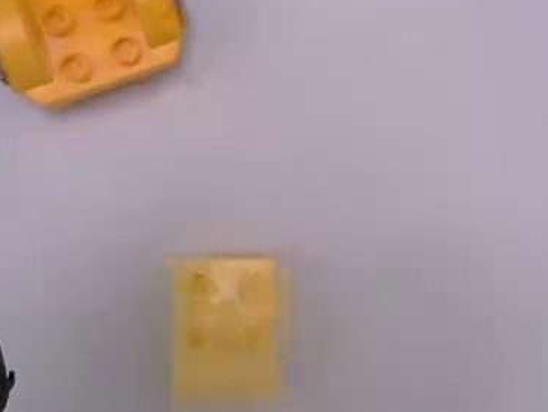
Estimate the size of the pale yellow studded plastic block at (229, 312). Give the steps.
Real span: about 4.7 cm
Endpoints: (229, 257), (230, 400)
Apparent span = sqrt((230 - 229)^2 + (400 - 257)^2) = 143 px
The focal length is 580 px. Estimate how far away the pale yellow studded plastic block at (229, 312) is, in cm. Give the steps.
Distance from the camera = focal length * real span / apparent span = 580 * 4.7 / 143 = 19.1 cm
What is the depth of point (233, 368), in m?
0.181
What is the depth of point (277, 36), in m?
0.217
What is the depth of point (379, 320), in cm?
20.7
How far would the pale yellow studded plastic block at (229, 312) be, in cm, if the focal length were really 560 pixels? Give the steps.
Distance from the camera = focal length * real span / apparent span = 560 * 4.7 / 143 = 18.4 cm
